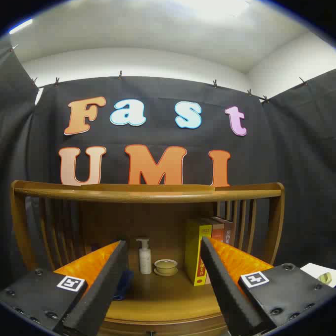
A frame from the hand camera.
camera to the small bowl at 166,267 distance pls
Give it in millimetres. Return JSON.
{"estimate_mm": 489}
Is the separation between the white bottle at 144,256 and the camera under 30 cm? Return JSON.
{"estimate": false}
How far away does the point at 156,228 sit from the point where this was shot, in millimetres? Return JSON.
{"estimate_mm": 584}
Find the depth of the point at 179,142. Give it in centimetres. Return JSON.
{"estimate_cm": 101.4}
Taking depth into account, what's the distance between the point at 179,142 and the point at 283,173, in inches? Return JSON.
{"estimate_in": 36.1}
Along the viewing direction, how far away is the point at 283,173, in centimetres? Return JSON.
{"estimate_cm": 109.1}
